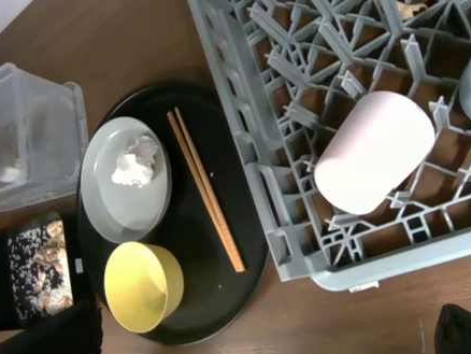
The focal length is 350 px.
From which side should air be blown at the pink cup to move it away from the photo's middle, right or left?
Left.
If I pad the canvas so the pink cup ends up centred, which side needs no padding, right or left?
Left.
